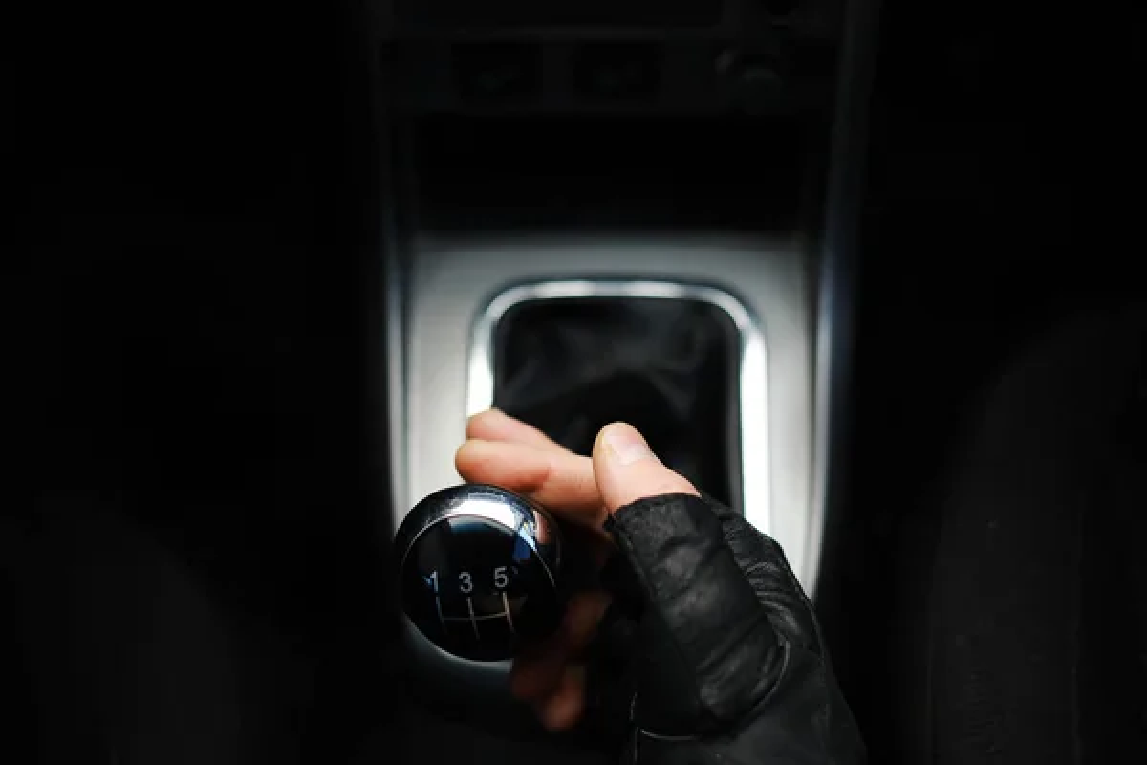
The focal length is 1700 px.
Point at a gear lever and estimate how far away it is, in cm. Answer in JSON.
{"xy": [478, 574], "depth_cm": 48.2}
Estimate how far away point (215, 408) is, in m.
0.56
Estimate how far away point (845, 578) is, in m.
0.60
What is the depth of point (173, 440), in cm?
54.1
